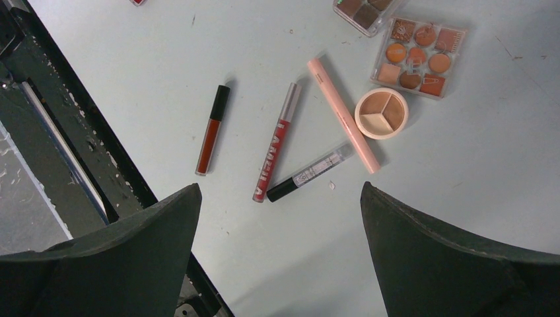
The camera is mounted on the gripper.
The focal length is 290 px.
In a horizontally flipped copy of this photo, which side of the round compact at (382, 109) would the red gloss tube at (290, 102) be on: left or right?
a) left
b) right
Answer:
b
If only the round compact at (382, 109) can be moved, which way, left or right, should it go in the camera image to line up with the gripper?
a) right
b) left
Answer:
b
